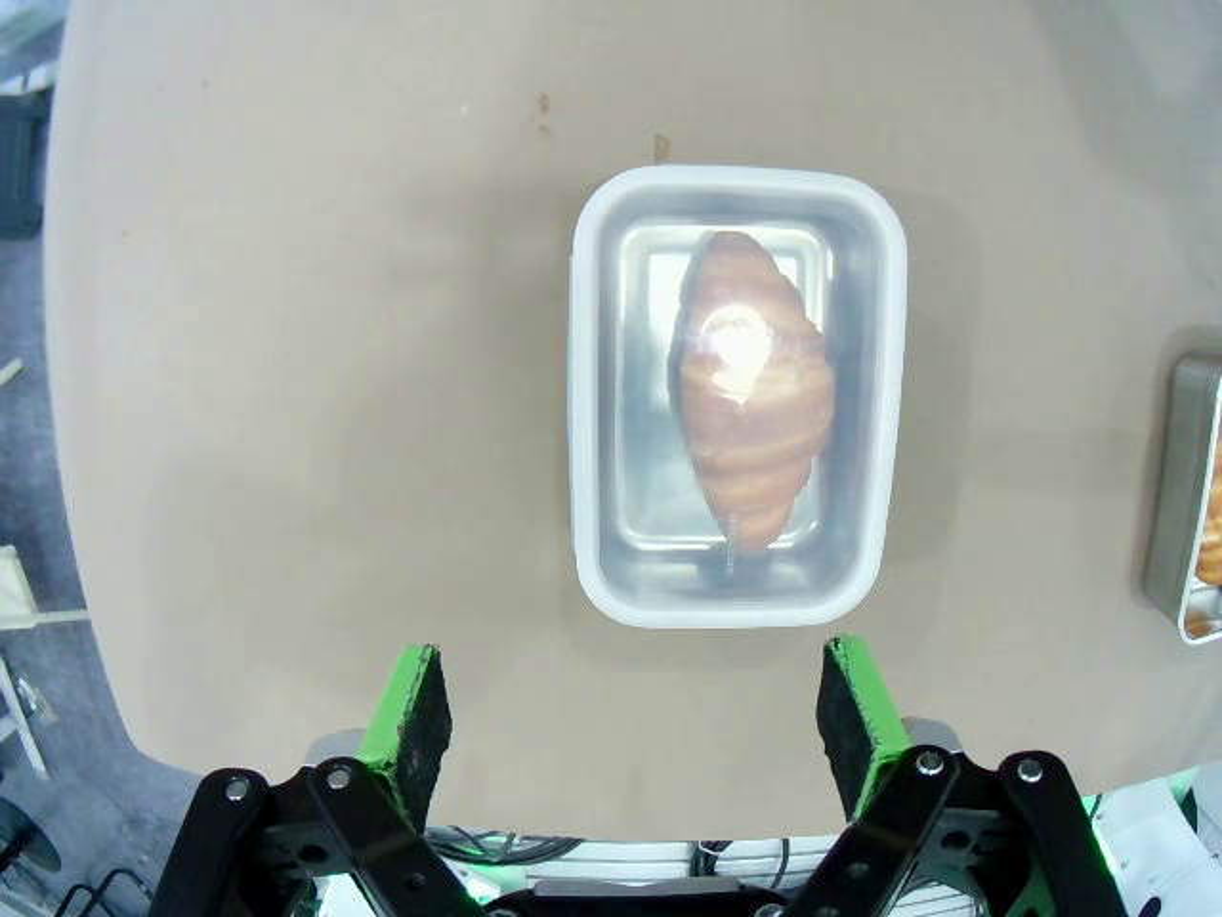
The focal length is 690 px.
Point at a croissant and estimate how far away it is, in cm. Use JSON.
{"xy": [753, 386], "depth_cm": 28.1}
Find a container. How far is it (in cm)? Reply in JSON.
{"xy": [659, 564], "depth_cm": 35.1}
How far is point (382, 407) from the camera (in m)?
0.33
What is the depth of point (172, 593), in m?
0.37
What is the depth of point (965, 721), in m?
0.38
